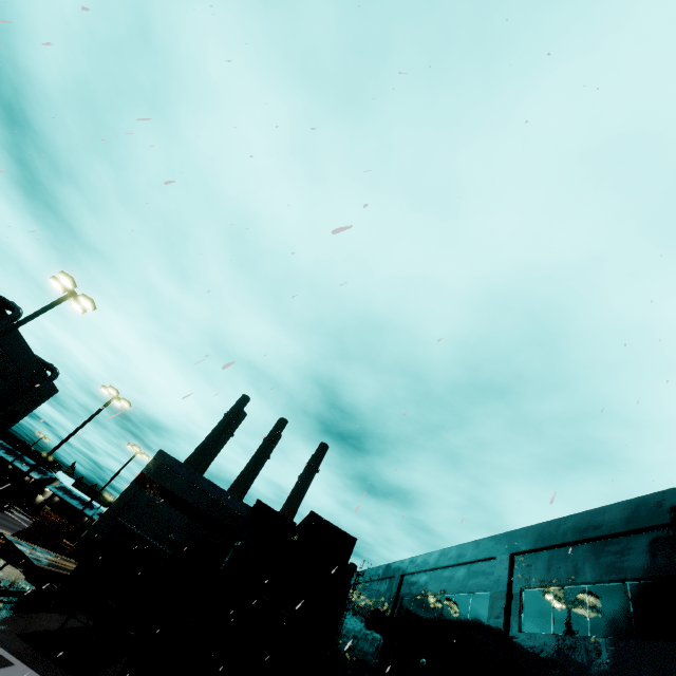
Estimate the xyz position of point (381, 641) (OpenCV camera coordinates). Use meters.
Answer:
(2.67, 18.50, 20.59)

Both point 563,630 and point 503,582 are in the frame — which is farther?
point 503,582

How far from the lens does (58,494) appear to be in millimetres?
79125

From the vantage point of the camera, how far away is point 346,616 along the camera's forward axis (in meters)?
28.3

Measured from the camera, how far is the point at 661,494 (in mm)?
10273

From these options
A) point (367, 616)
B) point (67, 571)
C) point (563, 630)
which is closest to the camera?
point (563, 630)

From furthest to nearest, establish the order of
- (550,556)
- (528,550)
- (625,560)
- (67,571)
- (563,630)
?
(67,571) → (528,550) → (550,556) → (563,630) → (625,560)

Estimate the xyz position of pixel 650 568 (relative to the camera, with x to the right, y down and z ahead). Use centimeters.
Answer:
(896, 663, 970)

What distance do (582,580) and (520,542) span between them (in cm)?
329

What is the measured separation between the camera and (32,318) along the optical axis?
49.9 feet

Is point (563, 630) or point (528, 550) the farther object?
point (528, 550)

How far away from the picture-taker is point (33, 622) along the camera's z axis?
1336 centimetres

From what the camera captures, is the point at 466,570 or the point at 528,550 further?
the point at 466,570

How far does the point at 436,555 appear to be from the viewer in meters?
20.1

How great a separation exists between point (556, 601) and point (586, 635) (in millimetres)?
1531

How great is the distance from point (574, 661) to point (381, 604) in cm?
1659

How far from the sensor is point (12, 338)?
42344mm

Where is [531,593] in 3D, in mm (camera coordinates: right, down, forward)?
(7491, 9858, 13062)

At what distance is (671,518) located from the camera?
31.8ft

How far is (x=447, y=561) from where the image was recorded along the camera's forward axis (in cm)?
1878

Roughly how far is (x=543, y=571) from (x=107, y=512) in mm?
32629

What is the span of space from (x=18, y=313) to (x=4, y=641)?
138 ft

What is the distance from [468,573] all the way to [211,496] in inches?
958
